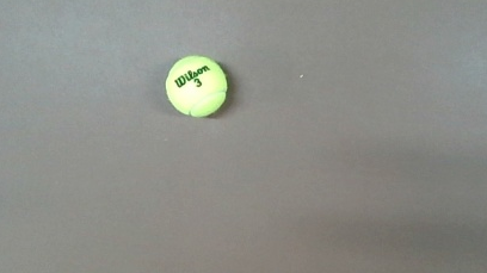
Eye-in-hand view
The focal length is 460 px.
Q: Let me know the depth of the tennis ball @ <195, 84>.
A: The tennis ball @ <195, 84> sits about 19.8 in away.
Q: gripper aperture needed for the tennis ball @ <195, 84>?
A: My estimate is 2.6 in.
